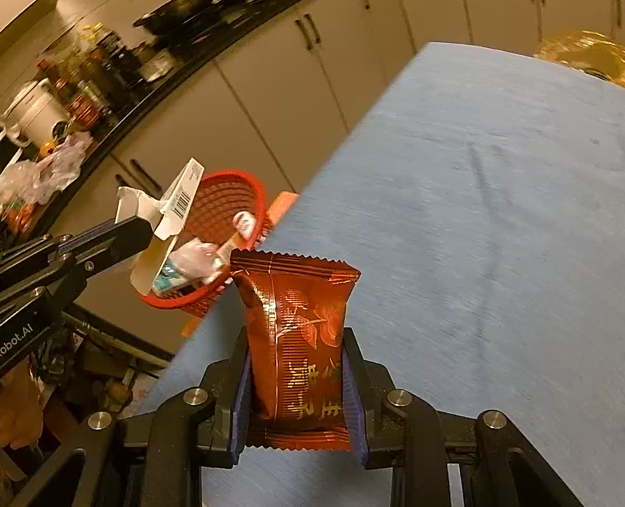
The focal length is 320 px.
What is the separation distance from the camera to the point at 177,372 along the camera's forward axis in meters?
0.28

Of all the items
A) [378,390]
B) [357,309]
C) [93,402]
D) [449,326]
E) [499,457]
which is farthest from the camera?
[93,402]

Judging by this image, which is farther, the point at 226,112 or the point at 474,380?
the point at 226,112

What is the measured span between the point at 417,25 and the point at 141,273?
5.901 ft

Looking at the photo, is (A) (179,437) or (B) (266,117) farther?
(B) (266,117)

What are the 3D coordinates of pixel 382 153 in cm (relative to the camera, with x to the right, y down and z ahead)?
(7.8, -11.0, 33.7)

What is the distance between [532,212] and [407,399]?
9.85 inches

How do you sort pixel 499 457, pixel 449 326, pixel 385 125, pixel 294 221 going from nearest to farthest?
pixel 499 457 → pixel 449 326 → pixel 294 221 → pixel 385 125

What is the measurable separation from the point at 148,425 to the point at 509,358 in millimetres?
224

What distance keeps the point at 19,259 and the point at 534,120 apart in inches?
19.22

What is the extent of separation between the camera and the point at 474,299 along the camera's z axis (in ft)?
0.73

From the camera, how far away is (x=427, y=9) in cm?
118.8

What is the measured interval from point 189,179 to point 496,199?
0.26m

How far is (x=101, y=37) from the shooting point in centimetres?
62.3

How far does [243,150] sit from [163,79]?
13.90 inches

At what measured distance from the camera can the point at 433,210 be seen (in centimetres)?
27.8

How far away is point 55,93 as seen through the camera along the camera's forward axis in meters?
0.59

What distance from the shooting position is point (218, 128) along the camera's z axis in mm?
871

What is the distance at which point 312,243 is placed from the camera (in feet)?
1.00

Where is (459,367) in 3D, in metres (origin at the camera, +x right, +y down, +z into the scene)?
(0.106, 0.081, 0.202)

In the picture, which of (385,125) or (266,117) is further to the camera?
(266,117)

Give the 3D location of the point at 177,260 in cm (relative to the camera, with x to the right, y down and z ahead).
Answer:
(-16.5, 0.9, 37.0)

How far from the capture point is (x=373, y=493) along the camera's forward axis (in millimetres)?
172
